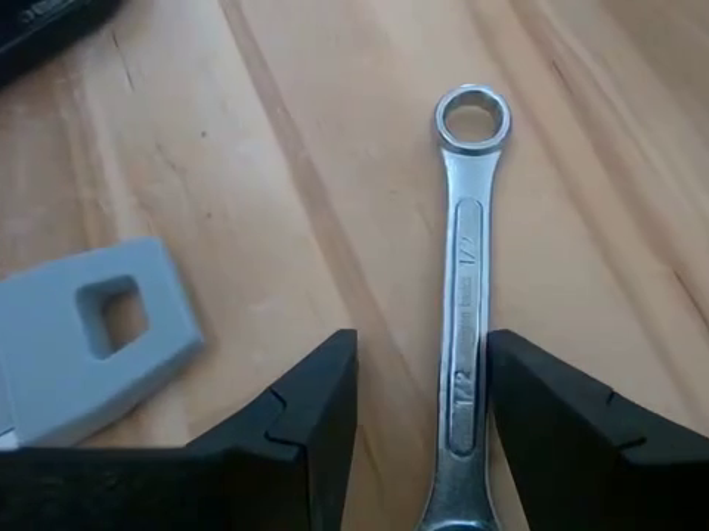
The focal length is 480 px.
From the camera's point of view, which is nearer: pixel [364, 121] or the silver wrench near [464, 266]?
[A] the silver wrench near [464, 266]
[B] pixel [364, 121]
[A] the silver wrench near [464, 266]
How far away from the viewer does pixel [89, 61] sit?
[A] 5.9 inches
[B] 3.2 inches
[A] 5.9 inches
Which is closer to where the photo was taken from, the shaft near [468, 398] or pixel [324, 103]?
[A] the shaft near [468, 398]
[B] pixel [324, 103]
[A] the shaft near [468, 398]
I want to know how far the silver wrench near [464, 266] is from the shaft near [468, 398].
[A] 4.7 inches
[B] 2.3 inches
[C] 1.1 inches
[C] 1.1 inches
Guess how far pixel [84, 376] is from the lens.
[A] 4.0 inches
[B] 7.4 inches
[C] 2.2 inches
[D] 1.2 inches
[A] 4.0 inches
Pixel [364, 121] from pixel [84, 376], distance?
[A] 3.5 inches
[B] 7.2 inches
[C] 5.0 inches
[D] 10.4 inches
[A] 3.5 inches
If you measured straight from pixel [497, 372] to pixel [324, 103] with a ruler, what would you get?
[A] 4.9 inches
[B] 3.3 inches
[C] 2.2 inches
[B] 3.3 inches
